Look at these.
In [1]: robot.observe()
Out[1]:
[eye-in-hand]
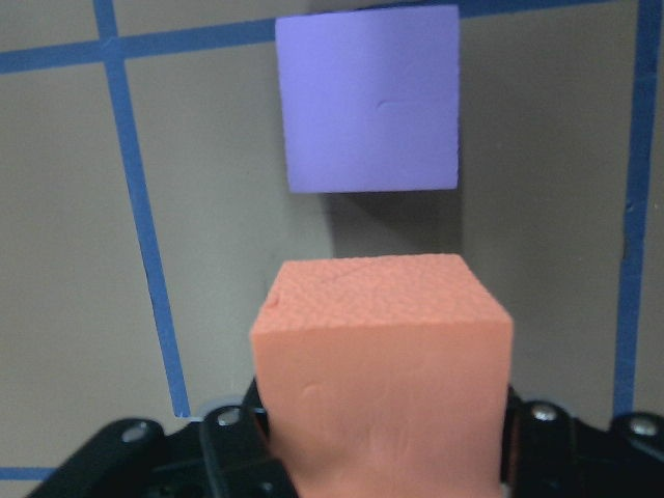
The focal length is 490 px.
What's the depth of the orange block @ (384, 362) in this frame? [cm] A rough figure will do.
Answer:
11 centimetres
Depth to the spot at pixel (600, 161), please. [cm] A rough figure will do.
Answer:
22 centimetres
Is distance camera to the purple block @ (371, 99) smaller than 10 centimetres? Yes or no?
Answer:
no
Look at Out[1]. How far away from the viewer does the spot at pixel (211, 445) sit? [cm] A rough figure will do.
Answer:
10 centimetres
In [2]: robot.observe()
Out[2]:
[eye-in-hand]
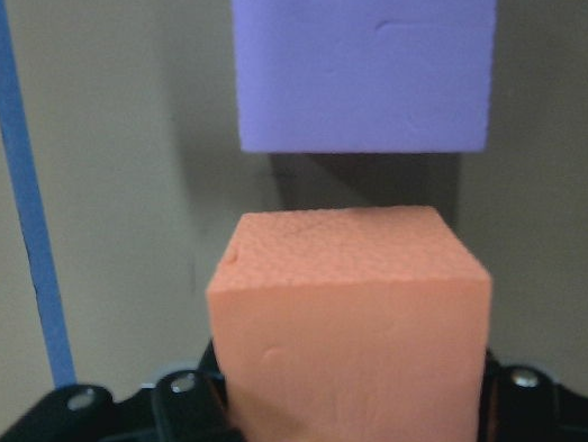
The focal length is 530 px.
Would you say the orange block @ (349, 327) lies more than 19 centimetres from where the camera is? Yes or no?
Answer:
no
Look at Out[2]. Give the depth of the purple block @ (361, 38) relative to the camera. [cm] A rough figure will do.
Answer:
12 centimetres
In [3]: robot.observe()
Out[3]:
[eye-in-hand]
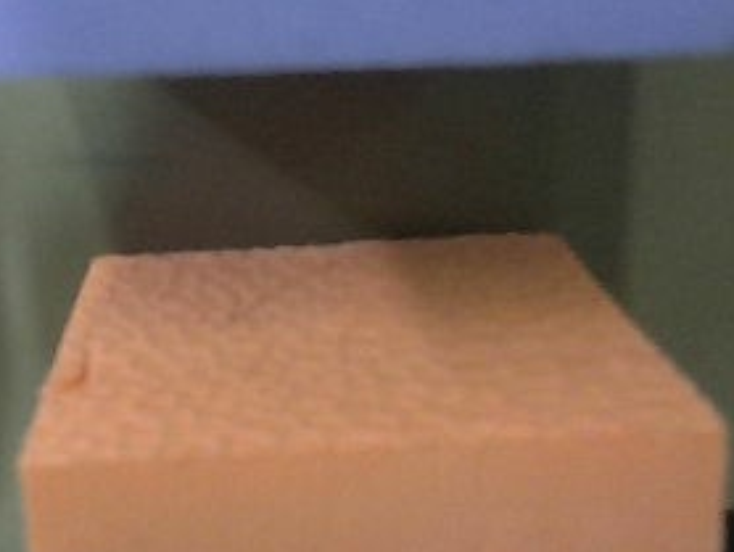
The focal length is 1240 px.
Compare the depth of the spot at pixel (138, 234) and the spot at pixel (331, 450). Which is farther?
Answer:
the spot at pixel (138, 234)
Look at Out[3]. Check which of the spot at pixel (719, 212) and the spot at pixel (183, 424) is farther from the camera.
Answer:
the spot at pixel (719, 212)
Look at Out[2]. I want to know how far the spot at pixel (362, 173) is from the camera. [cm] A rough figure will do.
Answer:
19 centimetres
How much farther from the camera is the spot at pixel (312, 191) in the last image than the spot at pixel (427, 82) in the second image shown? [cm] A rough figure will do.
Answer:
3 centimetres
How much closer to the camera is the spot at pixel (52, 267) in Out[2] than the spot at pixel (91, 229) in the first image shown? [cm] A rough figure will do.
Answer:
5 centimetres
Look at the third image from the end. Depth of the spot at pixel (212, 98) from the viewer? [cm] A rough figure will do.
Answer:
23 centimetres
